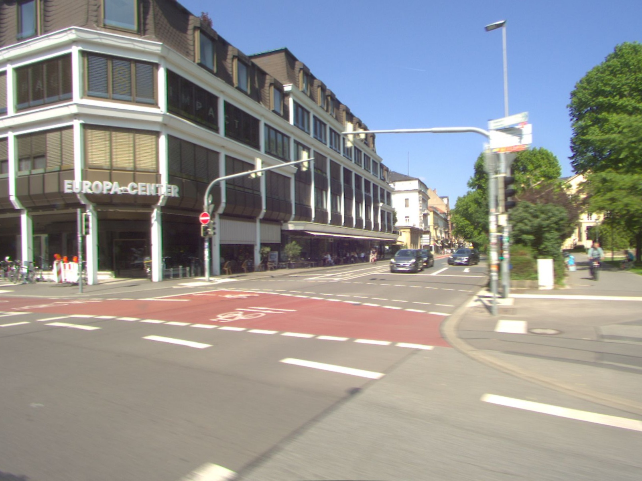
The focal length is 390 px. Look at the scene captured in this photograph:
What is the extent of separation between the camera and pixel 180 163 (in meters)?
21.5

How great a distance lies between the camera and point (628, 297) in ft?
37.1

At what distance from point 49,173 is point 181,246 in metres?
13.2

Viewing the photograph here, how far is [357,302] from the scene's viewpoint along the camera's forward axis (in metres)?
11.5

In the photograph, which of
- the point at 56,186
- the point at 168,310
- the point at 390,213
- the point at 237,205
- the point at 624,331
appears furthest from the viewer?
the point at 390,213

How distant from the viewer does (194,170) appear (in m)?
22.5

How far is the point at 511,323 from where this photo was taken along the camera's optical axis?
8.23 metres

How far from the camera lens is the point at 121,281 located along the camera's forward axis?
20.0 m

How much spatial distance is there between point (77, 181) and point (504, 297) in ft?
61.2

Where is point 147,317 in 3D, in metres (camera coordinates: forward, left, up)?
(9.03, 3.89, -1.66)

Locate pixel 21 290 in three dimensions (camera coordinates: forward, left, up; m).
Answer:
(18.01, 13.20, -2.13)

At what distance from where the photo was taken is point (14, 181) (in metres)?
20.8

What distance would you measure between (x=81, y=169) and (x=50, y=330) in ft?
45.2

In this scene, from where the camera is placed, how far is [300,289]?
15139mm

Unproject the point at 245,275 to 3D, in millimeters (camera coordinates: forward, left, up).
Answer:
(25117, 4766, -2114)

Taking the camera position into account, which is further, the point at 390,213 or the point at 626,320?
the point at 390,213

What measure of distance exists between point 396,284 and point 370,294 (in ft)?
13.9

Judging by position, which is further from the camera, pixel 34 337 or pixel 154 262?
pixel 154 262

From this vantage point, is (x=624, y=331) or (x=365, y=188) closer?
(x=624, y=331)

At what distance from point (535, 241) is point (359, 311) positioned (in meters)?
9.75

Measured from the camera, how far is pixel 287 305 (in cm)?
1092

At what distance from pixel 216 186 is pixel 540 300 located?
60.9 feet

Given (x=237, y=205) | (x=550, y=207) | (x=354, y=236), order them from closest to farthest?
(x=550, y=207) < (x=237, y=205) < (x=354, y=236)
